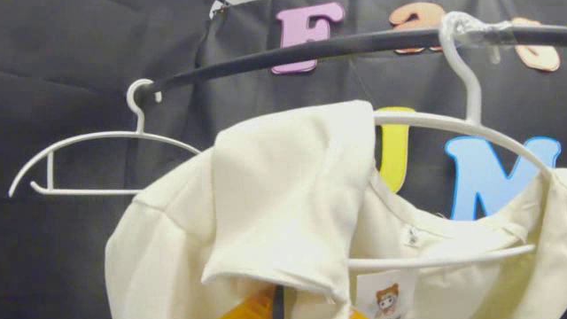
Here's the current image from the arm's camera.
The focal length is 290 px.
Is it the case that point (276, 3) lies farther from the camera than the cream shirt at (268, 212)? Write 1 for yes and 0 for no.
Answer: 1
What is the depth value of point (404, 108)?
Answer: around 80.6 centimeters
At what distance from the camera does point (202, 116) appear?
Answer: around 103.4 centimeters
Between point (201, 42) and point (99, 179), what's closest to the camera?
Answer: point (99, 179)
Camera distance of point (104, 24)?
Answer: around 75.5 centimeters
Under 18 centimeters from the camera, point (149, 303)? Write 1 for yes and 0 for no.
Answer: 1
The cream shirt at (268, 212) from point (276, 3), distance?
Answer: around 127.8 centimeters
